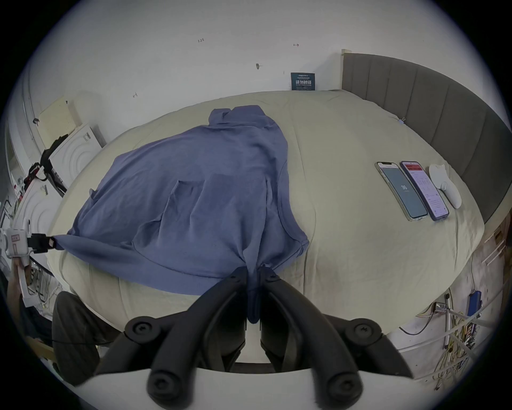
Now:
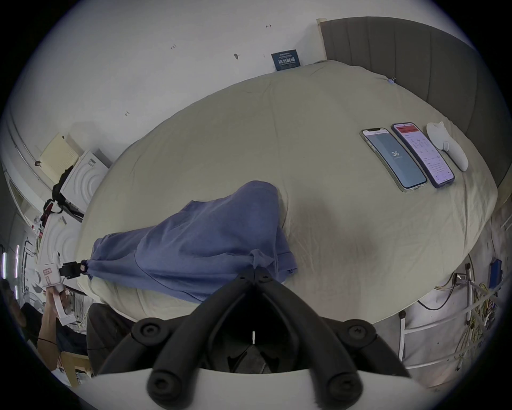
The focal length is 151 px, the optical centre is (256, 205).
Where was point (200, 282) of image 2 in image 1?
hidden
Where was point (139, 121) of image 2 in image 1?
[145, 106]
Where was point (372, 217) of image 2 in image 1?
[386, 240]
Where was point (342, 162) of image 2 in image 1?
[361, 188]
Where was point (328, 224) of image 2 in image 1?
[351, 242]
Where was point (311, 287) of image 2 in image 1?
[336, 301]
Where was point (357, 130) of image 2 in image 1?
[372, 161]
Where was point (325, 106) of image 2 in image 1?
[344, 133]
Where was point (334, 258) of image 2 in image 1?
[356, 274]
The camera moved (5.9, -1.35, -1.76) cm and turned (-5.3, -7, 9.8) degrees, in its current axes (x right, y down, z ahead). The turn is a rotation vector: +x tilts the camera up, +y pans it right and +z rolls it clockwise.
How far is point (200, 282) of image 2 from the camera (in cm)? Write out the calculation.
In image 1: hidden, so can't triangulate
Depth by eye ~ 15.4 cm
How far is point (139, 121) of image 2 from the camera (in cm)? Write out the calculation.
In image 1: (145, 106)
Lens distortion: too large to triangulate
Depth by eye ~ 88.0 cm
